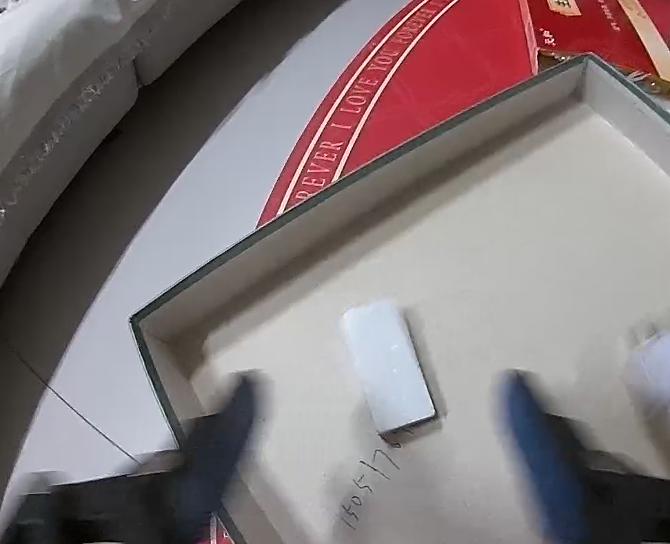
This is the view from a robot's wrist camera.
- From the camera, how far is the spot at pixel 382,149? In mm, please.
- 235mm
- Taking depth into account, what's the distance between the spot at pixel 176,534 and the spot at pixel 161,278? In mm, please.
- 740mm
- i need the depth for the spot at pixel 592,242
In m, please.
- 0.182m
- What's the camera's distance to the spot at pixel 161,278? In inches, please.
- 29.3in
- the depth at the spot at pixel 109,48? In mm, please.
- 630mm
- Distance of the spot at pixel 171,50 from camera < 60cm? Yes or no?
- No
